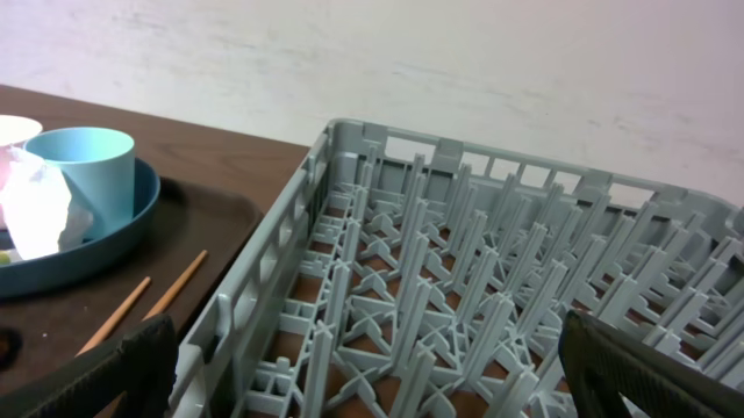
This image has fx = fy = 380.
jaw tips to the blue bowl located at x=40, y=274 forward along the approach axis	14.2cm
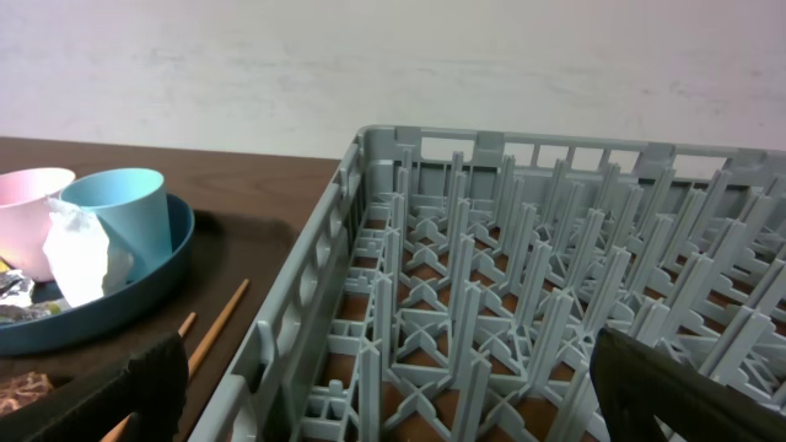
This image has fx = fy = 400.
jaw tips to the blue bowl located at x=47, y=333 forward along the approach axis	13.4cm
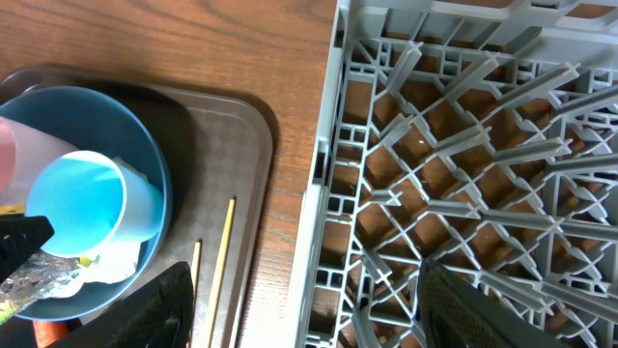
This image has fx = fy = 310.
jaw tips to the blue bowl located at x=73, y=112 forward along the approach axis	22.3cm
